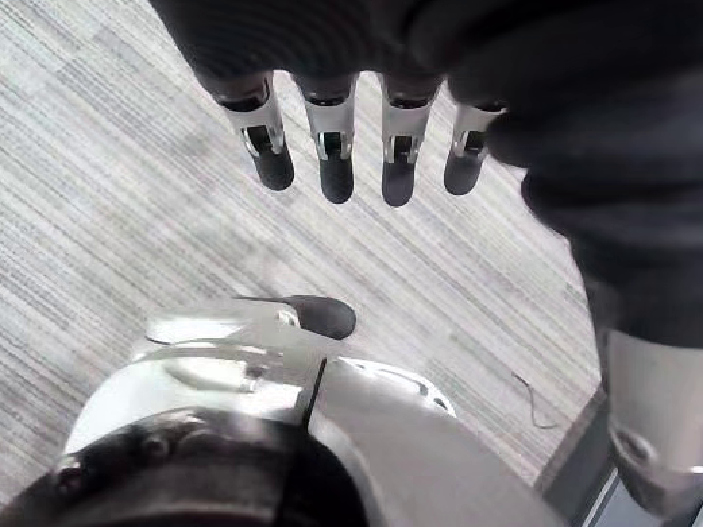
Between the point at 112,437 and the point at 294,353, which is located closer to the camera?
the point at 112,437

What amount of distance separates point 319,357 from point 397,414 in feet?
0.221

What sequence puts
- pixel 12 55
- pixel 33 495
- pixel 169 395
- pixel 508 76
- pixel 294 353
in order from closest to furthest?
pixel 508 76 → pixel 33 495 → pixel 169 395 → pixel 294 353 → pixel 12 55

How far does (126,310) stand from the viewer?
0.578 metres

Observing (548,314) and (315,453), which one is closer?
(315,453)

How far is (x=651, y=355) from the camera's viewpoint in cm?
7.2

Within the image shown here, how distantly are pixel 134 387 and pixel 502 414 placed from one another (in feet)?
1.967

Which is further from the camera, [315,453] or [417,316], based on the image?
[417,316]

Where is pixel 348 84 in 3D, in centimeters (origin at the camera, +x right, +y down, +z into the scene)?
(0.0, -5.5, 13.1)

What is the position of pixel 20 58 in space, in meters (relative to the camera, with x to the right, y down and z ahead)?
(-0.433, -0.268, 0.594)

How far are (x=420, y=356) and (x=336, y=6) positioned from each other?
589 mm

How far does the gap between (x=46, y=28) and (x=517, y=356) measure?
82.1cm

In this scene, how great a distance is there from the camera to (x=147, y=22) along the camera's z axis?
24.46 inches

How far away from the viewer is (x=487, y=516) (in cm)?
9.1

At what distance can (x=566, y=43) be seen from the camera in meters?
0.050

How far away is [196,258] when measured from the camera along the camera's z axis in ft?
1.952

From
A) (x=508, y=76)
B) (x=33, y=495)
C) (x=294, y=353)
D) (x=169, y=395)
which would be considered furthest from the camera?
(x=294, y=353)

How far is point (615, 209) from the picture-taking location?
0.059m

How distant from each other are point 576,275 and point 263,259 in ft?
1.690

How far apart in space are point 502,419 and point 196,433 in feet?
2.044

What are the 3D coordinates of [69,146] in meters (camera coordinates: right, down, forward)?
(-0.371, -0.153, 0.589)

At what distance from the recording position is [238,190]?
24.08 inches

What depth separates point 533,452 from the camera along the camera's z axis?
2.080 ft
